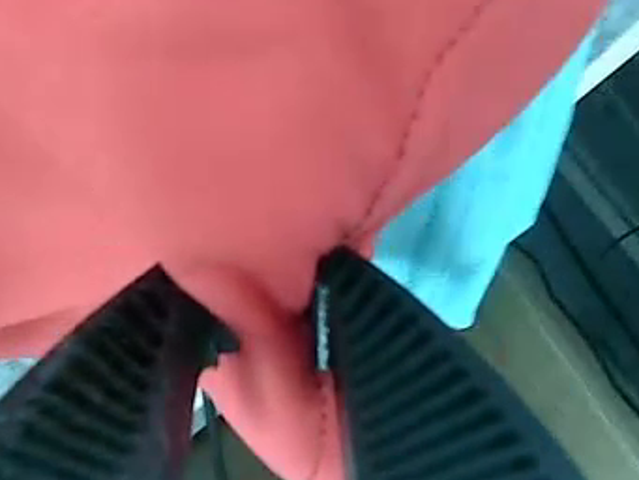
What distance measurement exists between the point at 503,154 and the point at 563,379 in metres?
0.15

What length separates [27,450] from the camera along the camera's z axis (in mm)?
89

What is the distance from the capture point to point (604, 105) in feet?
3.60

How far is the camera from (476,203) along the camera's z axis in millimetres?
195

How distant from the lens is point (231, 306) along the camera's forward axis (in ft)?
0.40

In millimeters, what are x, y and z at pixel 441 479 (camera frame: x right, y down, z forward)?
(12, 24, 87)

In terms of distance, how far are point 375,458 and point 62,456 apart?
1.28 inches

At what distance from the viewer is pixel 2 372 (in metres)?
0.24

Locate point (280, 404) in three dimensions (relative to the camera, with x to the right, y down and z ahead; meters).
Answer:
(-0.006, 0.025, 0.131)

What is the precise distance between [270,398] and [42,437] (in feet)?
0.15

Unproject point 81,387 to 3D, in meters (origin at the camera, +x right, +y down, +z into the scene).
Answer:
(-0.027, 0.017, 0.097)

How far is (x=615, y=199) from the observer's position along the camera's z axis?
1.16m

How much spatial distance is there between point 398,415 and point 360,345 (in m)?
0.01

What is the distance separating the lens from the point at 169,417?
99 mm

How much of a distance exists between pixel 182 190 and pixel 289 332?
2.7 centimetres

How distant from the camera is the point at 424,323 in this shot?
10.7 centimetres

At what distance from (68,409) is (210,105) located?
4.3cm

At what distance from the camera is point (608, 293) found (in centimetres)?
124.1
